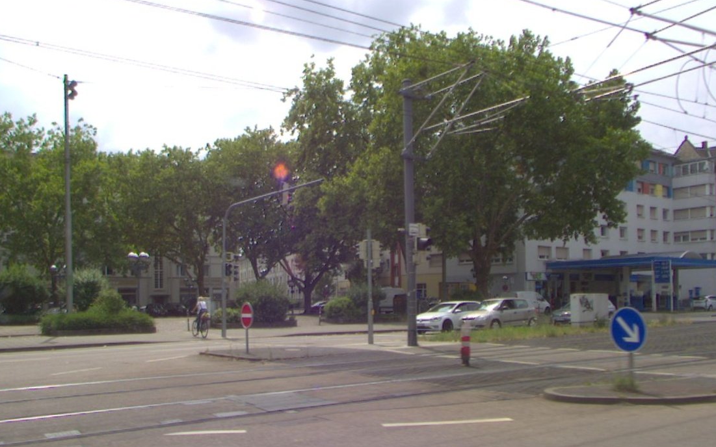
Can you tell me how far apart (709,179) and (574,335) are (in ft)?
235

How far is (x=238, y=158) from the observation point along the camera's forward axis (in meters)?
66.7

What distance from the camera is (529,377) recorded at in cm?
1135

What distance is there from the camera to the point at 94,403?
8399 millimetres

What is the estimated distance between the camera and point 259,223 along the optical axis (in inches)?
2412

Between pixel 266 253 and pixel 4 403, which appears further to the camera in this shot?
pixel 266 253

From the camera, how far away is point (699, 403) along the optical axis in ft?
27.7

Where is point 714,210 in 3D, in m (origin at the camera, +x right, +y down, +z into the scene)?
(44.21, -1.29, 84.97)

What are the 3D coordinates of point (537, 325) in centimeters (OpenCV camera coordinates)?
(640, 358, 2345)

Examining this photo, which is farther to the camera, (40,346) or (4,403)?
(40,346)

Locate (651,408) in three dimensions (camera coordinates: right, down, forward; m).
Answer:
(3.63, 2.23, 8.18)

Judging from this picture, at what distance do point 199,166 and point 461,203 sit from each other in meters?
29.3

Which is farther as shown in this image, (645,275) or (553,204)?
(645,275)

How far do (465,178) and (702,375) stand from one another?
1269 inches

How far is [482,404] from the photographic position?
8366 millimetres

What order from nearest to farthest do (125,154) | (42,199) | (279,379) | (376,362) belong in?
(279,379) → (376,362) → (42,199) → (125,154)

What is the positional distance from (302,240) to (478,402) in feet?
179

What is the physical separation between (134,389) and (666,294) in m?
70.2

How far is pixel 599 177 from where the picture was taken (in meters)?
44.4

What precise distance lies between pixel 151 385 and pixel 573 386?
22.0 ft

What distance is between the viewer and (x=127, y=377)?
37.7 ft

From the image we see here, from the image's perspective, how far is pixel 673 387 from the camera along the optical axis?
32.1ft

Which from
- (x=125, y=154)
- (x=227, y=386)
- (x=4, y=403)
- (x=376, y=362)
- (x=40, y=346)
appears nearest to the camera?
(x=4, y=403)
